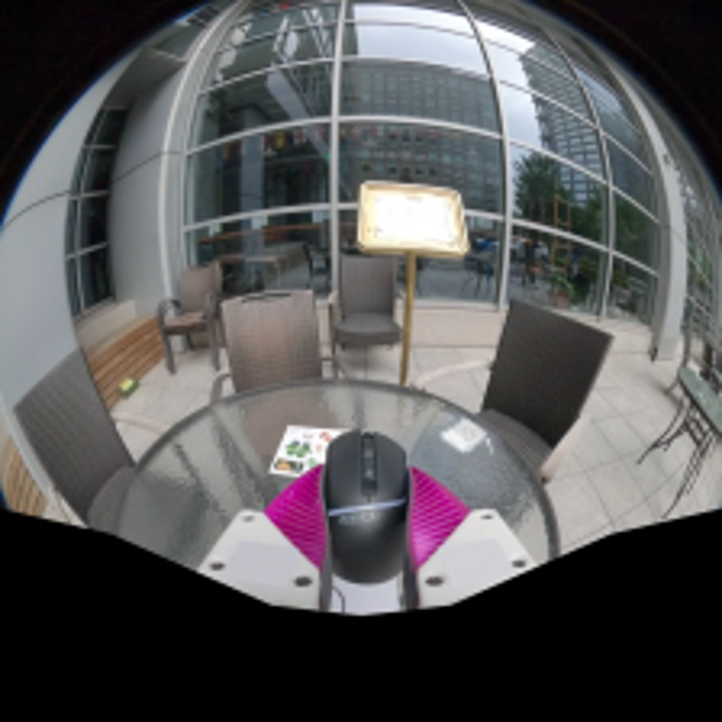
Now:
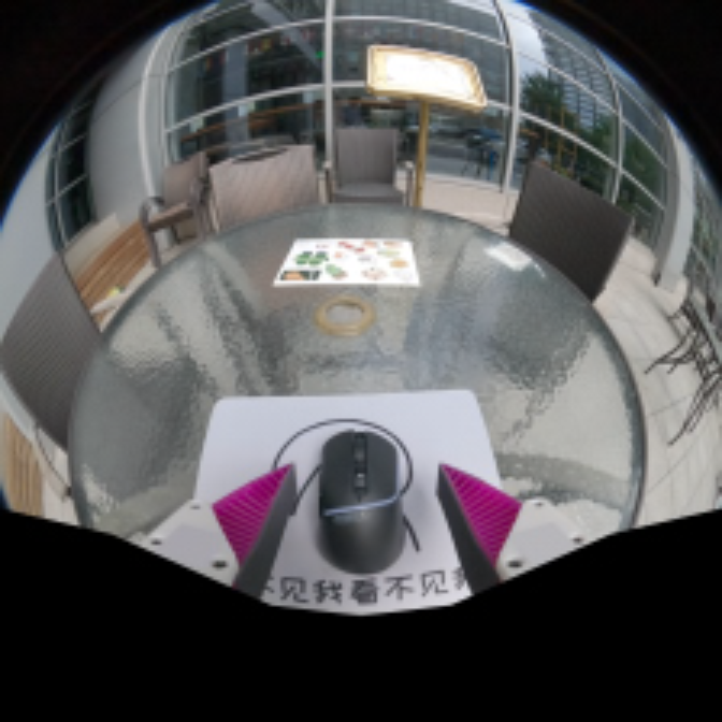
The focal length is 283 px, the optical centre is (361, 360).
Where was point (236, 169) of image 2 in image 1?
[246, 309]
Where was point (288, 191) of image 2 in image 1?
[292, 337]
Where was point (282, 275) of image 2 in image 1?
[275, 464]
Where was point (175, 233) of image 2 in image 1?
[190, 340]
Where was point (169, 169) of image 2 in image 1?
[186, 272]
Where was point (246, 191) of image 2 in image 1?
[254, 333]
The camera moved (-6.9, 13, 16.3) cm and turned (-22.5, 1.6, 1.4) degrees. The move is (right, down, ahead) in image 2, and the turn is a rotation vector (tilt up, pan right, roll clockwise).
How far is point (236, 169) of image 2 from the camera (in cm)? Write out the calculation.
In image 1: (246, 309)
Lens distortion: too large to triangulate
Depth ≈ 94.7 cm
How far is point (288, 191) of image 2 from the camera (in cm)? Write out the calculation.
In image 1: (292, 337)
Lens distortion: too large to triangulate
Depth ≈ 109.9 cm
